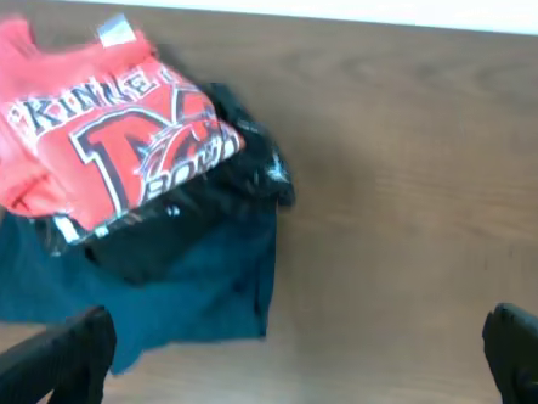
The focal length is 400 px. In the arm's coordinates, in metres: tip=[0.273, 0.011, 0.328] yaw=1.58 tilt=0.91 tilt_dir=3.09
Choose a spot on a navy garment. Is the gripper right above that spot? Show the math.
Navy garment: pixel (205, 306)
Where the gripper would land: (275, 362)
Gap right in the image: about -0.066 m
Gap up in the image: about 0.046 m
Image right, in the arm's axes = (cos(yaw), sin(yaw)) = (cos(1.58), sin(1.58)) = (-0.009, 1.000)
Image up, in the arm's axes = (-sin(yaw), cos(yaw)) = (-1.000, -0.009)
Move = gap right * image right + gap up * image up = -0.066 * (-0.009, 1.000) + 0.046 * (-1.000, -0.009) = (-0.045, -0.066) m
New position = tip + move = (0.273, 0.011) + (-0.045, -0.066) = (0.228, -0.055) m
Length of the move = sqrt((-0.045)^2 + (-0.066)^2) = 0.080 m
Lined up (within 0.02 m)? 0.080 >= 0.02, so no
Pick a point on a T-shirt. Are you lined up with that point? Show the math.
T-shirt: pixel (102, 129)
Where the gripper would land: (275, 362)
Gap right in the image: about -0.138 m
Gap up in the image: about 0.152 m
Image right, in the arm's axes = (cos(yaw), sin(yaw)) = (cos(1.58), sin(1.58)) = (-0.009, 1.000)
Image up, in the arm's axes = (-sin(yaw), cos(yaw)) = (-1.000, -0.009)
Move = gap right * image right + gap up * image up = -0.138 * (-0.009, 1.000) + 0.152 * (-1.000, -0.009) = (-0.151, -0.139) m
New position = tip + move = (0.273, 0.011) + (-0.151, -0.139) = (0.122, -0.128) m
Length of the move = sqrt((-0.151)^2 + (-0.139)^2) = 0.205 m
Lined up (within 0.02 m)? 0.205 >= 0.02, so no
